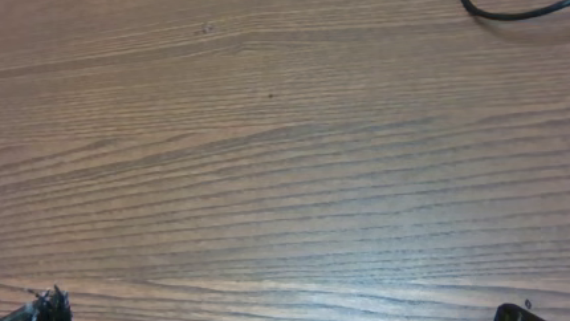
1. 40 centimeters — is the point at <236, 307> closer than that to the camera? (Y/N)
Y.
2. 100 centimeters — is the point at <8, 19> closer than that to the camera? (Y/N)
Y.
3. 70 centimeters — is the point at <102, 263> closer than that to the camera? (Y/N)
Y.
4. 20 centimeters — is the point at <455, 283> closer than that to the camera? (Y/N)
N.
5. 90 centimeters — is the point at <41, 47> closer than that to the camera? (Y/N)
Y.
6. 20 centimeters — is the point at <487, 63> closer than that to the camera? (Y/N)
N.
